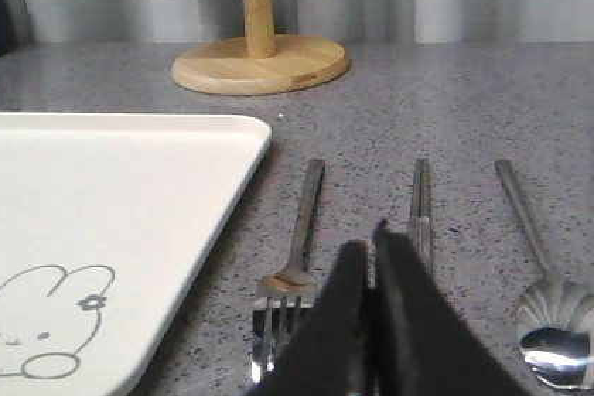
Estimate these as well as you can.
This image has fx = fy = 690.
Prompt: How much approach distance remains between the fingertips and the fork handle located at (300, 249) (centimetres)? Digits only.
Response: 18.1

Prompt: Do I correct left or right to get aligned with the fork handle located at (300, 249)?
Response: left

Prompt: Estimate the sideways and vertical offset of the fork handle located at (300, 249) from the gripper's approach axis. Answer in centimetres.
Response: left: 3.4 and down: 10.8

